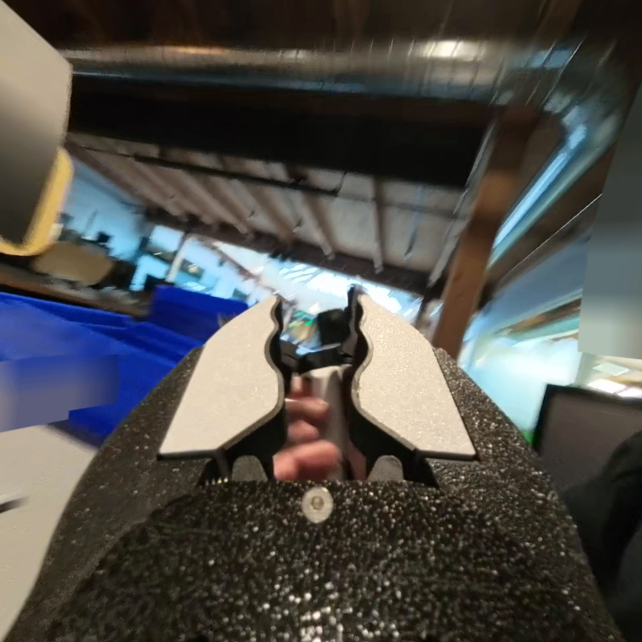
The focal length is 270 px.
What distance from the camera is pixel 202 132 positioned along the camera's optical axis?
105.65 inches

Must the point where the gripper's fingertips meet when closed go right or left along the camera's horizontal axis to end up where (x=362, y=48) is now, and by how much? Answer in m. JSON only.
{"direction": "right", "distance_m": 0.254}

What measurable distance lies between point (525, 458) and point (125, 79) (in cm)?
379.0

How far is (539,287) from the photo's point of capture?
11.885 ft

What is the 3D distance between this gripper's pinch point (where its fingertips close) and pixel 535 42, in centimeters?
213.8

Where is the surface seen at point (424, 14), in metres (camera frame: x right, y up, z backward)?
(0.720, 2.130, -1.874)

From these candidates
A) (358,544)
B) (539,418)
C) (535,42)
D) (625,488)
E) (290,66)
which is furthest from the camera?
(290,66)

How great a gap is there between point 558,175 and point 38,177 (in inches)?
103.56

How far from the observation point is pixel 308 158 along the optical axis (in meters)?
2.344

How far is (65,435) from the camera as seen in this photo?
278 mm

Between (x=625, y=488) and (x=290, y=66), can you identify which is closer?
(x=625, y=488)

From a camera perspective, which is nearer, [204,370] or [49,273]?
[204,370]

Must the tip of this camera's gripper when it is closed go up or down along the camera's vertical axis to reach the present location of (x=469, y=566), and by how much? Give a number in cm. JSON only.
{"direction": "down", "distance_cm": 4.9}

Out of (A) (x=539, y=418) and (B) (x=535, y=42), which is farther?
(B) (x=535, y=42)

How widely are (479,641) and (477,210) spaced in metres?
2.051

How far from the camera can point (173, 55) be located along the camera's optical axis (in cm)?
212.7

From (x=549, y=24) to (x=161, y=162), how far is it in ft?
16.972

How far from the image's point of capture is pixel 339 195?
3.949m

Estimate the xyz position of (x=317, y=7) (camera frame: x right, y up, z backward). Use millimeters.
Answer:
(-24, 2359, -2029)

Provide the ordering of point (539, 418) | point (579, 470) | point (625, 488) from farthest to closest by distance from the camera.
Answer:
1. point (539, 418)
2. point (579, 470)
3. point (625, 488)

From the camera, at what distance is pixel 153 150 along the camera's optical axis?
482.9 centimetres

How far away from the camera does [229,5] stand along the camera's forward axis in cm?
221.1

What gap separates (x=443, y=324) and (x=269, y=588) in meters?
1.739

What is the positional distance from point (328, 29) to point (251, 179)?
2.337m

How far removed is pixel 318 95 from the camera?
88.26 inches

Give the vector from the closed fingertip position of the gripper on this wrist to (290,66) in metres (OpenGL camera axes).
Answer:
(-0.207, 1.719, -1.689)

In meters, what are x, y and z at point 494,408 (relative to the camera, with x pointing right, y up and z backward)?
(0.046, -0.023, -0.072)
